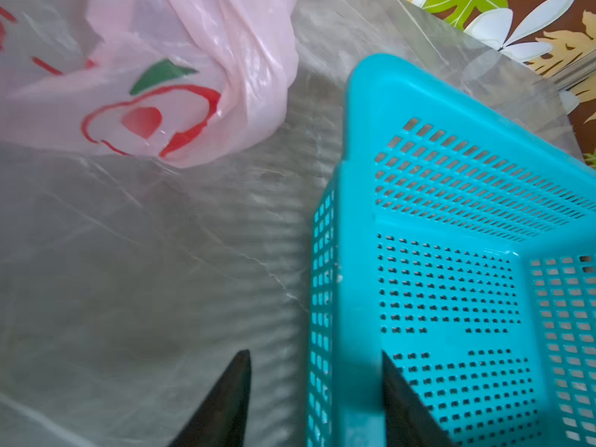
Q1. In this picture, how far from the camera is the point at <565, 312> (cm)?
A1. 24.0 cm

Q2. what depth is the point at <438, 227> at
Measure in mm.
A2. 232 mm

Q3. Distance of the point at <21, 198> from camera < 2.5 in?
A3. nope

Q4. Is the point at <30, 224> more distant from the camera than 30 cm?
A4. nope

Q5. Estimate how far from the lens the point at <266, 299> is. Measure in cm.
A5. 17.4 cm

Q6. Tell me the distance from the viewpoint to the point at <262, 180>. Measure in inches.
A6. 7.6 in

